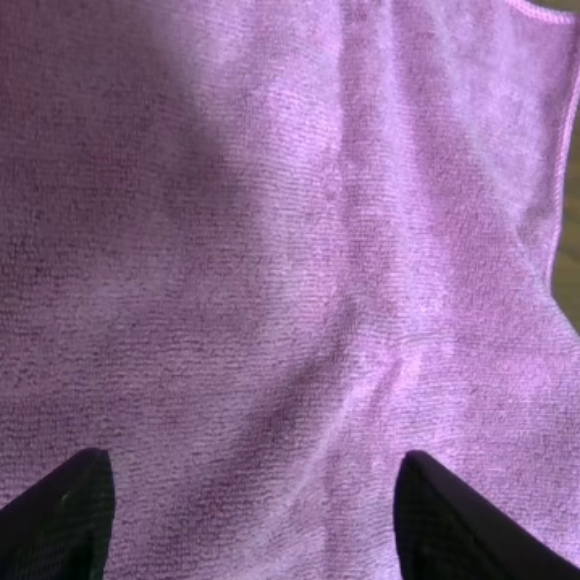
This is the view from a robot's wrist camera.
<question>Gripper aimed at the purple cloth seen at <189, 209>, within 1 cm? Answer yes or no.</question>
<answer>No</answer>
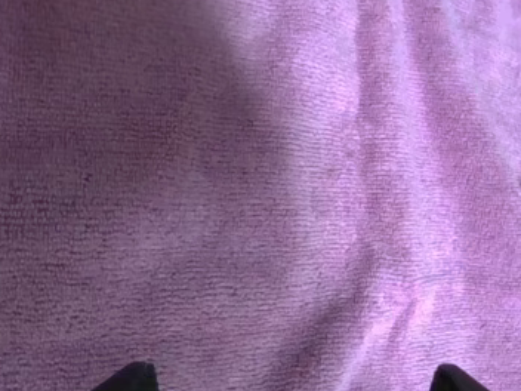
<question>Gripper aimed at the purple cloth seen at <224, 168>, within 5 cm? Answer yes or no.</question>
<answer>Yes</answer>
